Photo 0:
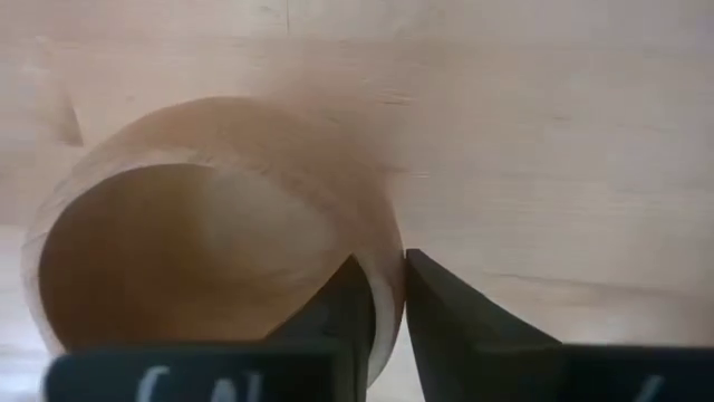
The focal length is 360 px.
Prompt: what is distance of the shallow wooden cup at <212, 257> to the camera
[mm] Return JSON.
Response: {"estimate_mm": 130}

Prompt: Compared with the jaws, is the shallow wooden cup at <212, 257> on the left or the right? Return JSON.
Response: {"estimate": "left"}

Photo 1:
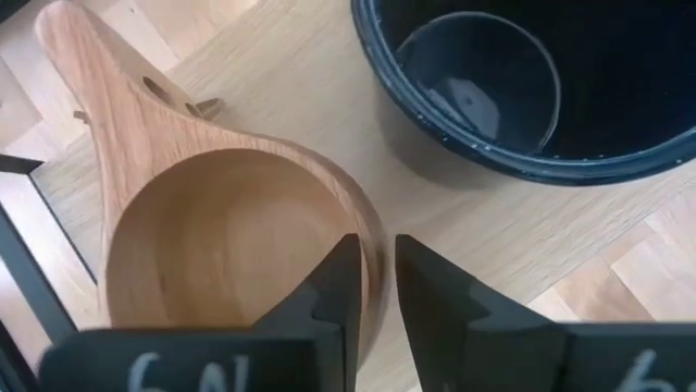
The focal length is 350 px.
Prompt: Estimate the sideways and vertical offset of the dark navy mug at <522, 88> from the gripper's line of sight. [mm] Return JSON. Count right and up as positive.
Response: {"right_mm": 76, "up_mm": 44}

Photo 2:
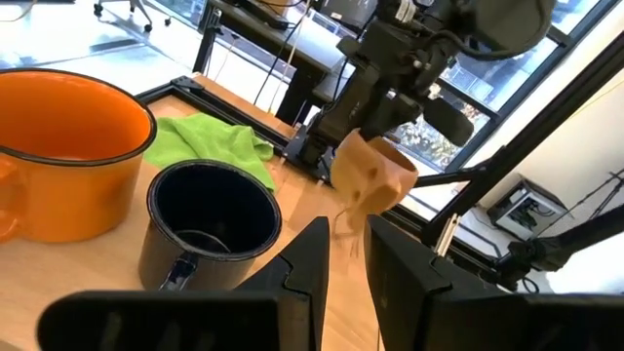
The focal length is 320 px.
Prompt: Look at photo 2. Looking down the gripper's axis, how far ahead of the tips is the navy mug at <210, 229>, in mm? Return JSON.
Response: {"estimate_mm": 183}

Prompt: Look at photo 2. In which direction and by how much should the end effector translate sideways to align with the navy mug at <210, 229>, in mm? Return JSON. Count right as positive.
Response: {"right_mm": -116}

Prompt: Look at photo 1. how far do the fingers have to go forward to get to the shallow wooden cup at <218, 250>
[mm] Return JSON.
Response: {"estimate_mm": 25}

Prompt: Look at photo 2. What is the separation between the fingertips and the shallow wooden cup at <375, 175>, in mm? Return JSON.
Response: {"estimate_mm": 279}

